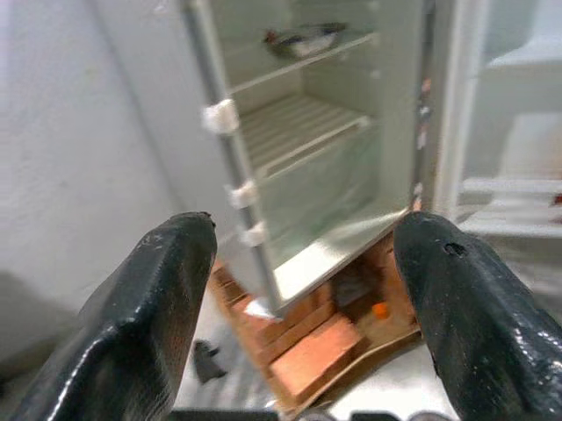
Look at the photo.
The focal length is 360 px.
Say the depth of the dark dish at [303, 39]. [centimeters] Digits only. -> 59.5
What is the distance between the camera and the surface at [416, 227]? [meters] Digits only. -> 0.092
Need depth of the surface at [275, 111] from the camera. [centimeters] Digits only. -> 87.2
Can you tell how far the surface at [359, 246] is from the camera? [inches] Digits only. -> 32.9
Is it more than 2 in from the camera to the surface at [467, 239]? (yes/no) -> yes
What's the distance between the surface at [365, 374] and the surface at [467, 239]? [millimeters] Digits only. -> 896
